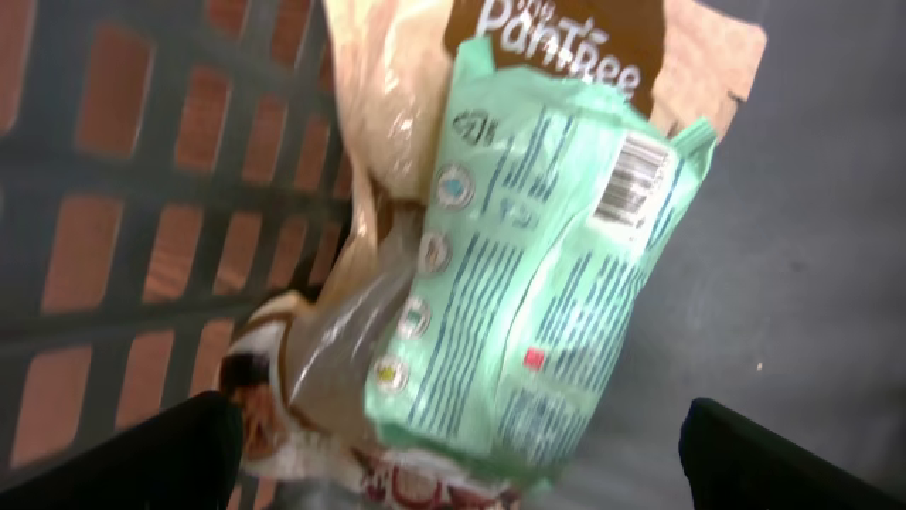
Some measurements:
Which way does the barcode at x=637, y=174 travel if it's shoved inward, toward the photo's middle, left or right?
=> left
Which side of the image centre has room free of the barcode, right or left?
=> left
